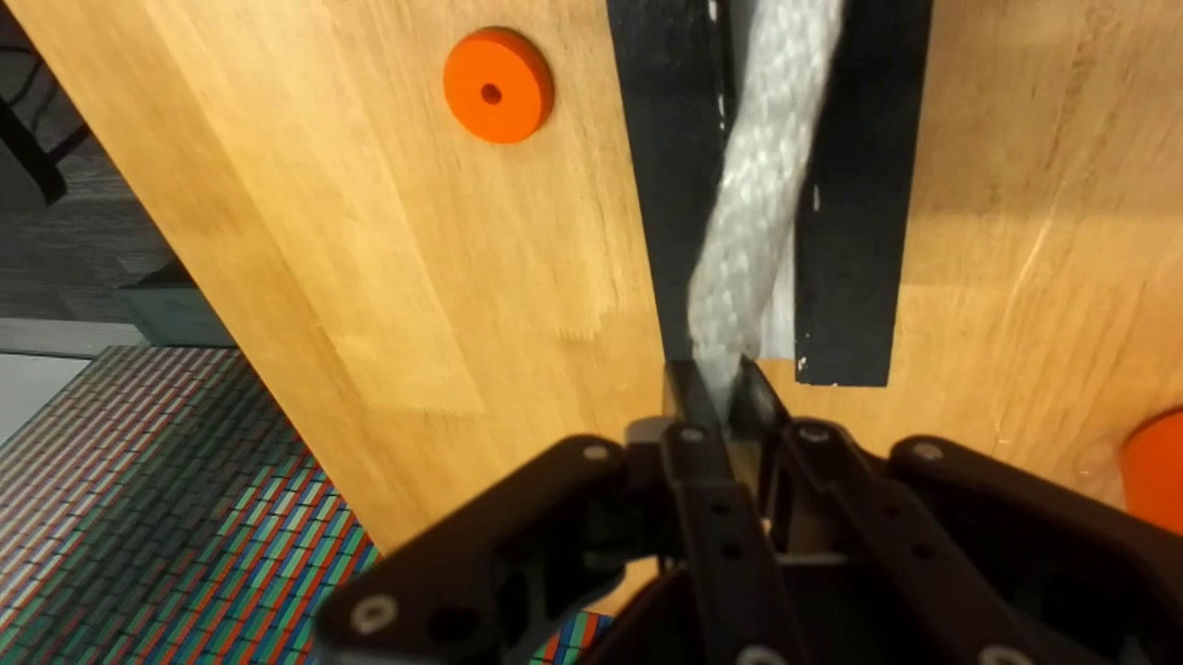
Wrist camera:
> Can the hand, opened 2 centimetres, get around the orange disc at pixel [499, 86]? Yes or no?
No
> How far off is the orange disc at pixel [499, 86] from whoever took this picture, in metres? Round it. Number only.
0.22
